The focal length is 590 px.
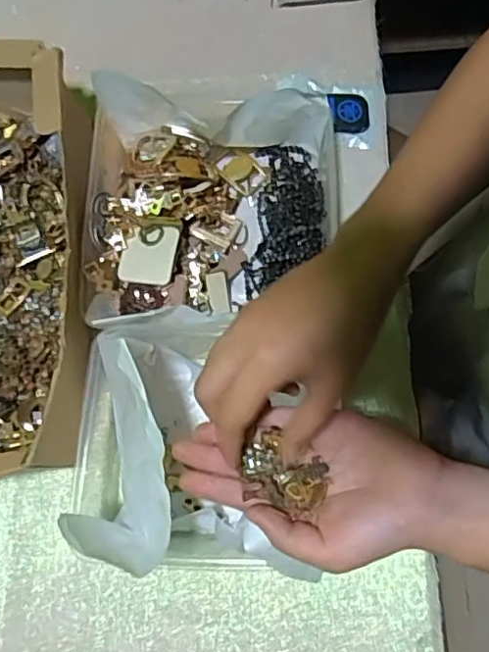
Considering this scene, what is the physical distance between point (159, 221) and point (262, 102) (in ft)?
0.416

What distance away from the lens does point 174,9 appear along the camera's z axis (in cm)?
58.2

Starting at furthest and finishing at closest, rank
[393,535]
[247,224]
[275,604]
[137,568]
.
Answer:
[247,224] → [275,604] → [137,568] → [393,535]

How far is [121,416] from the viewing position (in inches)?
17.57

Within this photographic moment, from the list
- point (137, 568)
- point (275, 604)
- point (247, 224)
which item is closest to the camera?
point (137, 568)

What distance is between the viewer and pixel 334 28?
0.565 m

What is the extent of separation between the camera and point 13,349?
19.20 inches

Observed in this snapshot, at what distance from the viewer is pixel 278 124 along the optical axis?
0.488 metres

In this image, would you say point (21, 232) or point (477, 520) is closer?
point (477, 520)

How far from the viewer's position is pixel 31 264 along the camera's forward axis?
0.496 metres

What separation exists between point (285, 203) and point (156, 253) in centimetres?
12.0

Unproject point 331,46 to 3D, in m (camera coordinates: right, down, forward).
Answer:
(0.087, -0.276, 0.562)

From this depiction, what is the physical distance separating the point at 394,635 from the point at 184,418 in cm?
22.9

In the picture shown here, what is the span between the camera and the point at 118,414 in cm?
45.0

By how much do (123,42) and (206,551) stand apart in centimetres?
47.2

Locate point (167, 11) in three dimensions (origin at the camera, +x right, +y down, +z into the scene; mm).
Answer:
(-76, -316, 581)

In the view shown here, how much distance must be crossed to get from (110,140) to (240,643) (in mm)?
418

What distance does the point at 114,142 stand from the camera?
0.521 m

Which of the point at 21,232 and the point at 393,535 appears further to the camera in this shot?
the point at 21,232

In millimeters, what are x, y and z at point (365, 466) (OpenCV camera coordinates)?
(69, 78, 338)

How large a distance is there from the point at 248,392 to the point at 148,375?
206 mm

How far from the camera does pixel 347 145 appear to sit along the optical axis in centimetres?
53.3

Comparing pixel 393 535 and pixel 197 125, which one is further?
pixel 197 125
